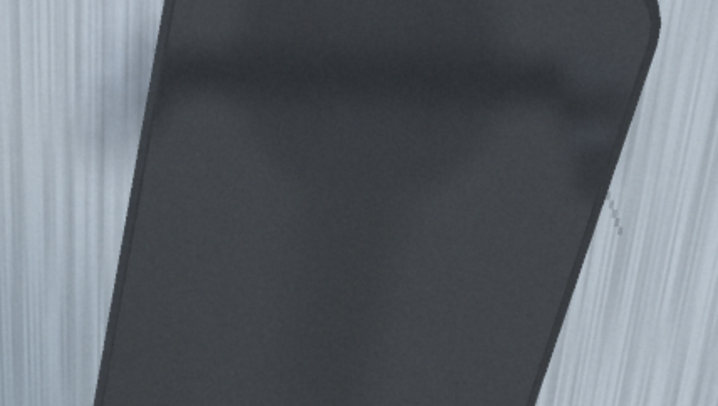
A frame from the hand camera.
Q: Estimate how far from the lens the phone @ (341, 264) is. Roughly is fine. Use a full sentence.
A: From the viewpoint of this photo, the phone @ (341, 264) is 198 millimeters away.
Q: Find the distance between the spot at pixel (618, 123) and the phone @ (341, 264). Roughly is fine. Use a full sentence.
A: The 3D distance between the spot at pixel (618, 123) and the phone @ (341, 264) comes to 51 millimeters.
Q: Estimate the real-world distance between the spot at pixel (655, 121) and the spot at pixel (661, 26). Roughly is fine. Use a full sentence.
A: A string stretched from the spot at pixel (655, 121) to the spot at pixel (661, 26) would measure 16 millimeters.
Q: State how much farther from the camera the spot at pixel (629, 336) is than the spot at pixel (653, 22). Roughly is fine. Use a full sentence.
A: The front-to-back separation from the spot at pixel (653, 22) back to the spot at pixel (629, 336) is 27 millimeters.
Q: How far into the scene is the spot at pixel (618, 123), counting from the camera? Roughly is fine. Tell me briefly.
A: The depth of the spot at pixel (618, 123) is 187 millimeters.
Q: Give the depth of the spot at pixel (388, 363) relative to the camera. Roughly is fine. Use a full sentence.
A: The photo places the spot at pixel (388, 363) at a depth of 204 millimeters.
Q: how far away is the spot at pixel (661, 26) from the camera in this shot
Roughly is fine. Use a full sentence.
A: The camera is separated from the spot at pixel (661, 26) by 190 millimeters.
